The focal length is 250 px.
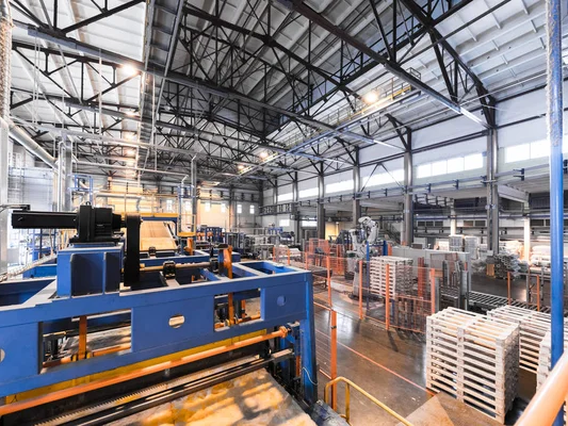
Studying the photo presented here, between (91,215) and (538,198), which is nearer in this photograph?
(91,215)

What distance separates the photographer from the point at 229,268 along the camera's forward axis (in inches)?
106

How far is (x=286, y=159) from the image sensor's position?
2466 cm

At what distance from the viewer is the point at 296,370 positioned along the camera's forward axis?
2570 millimetres

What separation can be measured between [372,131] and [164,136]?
46.7 ft

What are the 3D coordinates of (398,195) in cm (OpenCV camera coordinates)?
(806, -124, 1718)

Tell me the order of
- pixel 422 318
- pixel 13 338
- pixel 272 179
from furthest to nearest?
pixel 272 179
pixel 422 318
pixel 13 338

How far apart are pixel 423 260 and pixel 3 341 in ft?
42.4

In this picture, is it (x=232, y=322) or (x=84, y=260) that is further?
(x=232, y=322)

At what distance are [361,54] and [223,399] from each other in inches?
453

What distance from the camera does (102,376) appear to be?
211 cm

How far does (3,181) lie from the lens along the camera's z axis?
3080 millimetres

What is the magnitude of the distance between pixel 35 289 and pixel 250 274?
6.28ft

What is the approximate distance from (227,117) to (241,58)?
6627mm

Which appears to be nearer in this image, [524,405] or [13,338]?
[13,338]

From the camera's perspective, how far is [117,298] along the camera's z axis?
63.9 inches

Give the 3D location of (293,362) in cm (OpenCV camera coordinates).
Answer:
(11, 159, 263)

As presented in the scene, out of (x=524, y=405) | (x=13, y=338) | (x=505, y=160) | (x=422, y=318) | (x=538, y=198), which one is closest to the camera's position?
(x=13, y=338)

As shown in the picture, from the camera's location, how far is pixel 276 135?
1821 centimetres

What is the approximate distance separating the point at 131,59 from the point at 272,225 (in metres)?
24.6

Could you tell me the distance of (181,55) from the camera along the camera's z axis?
10.5 m

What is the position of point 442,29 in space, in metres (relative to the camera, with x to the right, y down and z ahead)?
(5.65, -6.51, 8.61)

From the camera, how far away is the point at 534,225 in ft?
61.5
